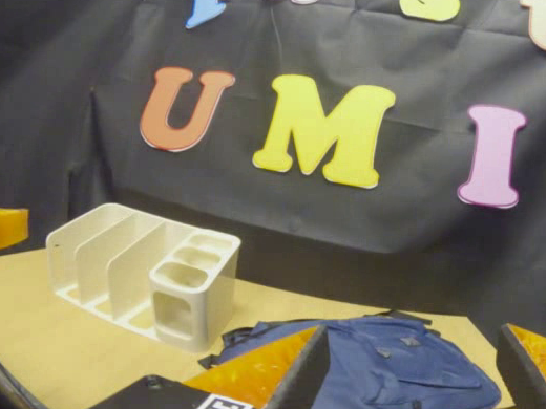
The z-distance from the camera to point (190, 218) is 1.03 meters.
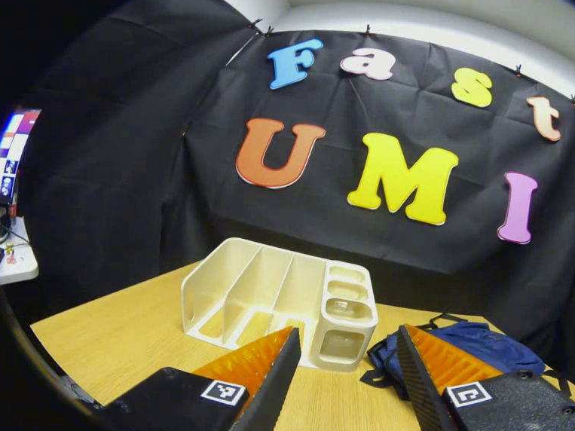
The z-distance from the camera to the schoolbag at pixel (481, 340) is 0.29 meters.
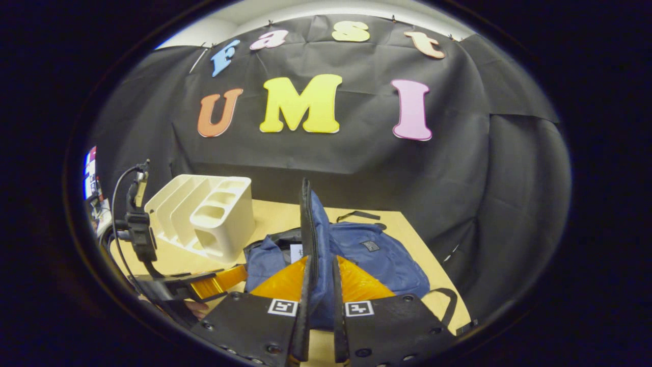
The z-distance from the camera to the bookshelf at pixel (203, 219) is 0.33 meters.
